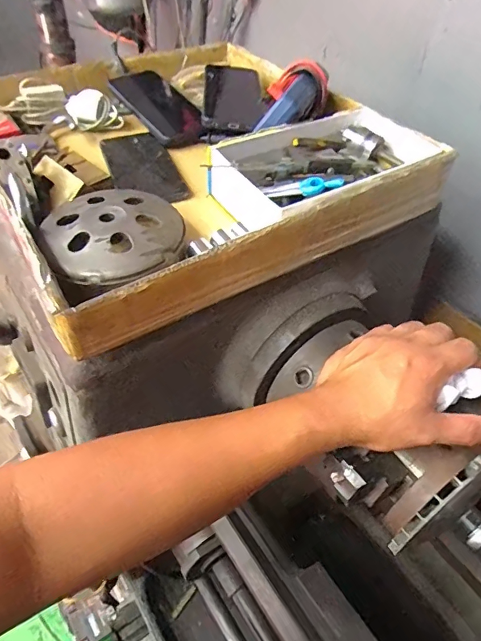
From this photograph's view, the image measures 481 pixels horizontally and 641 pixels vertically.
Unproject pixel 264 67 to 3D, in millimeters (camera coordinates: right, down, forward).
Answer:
(35, -374, 670)

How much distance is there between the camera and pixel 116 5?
1.091 m

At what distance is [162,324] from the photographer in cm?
37.9

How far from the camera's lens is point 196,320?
405mm

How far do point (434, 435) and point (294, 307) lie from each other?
175 millimetres

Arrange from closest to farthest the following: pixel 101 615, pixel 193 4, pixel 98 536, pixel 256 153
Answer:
pixel 98 536
pixel 256 153
pixel 101 615
pixel 193 4

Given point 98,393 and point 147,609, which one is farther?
point 147,609

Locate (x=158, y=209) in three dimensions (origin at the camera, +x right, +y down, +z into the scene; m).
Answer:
(-0.077, -0.104, 0.426)

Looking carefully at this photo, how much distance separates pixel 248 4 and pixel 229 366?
0.895 metres

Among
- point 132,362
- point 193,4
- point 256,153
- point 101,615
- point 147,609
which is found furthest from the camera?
point 193,4

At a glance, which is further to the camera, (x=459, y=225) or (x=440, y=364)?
(x=459, y=225)

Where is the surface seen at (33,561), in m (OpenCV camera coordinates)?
(-0.120, 0.140, 0.264)

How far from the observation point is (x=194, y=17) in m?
1.094

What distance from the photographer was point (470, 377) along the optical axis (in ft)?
1.269

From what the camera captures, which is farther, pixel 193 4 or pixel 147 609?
pixel 193 4

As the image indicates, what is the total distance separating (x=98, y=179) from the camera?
49.1 cm

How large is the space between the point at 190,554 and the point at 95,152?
1.765 ft

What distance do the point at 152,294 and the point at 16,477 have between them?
151 mm

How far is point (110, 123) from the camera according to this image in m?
0.600

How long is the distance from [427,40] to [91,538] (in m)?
0.824

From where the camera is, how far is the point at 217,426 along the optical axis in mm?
336

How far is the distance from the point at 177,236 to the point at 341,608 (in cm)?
44.7

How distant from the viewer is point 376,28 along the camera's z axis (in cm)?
77.4
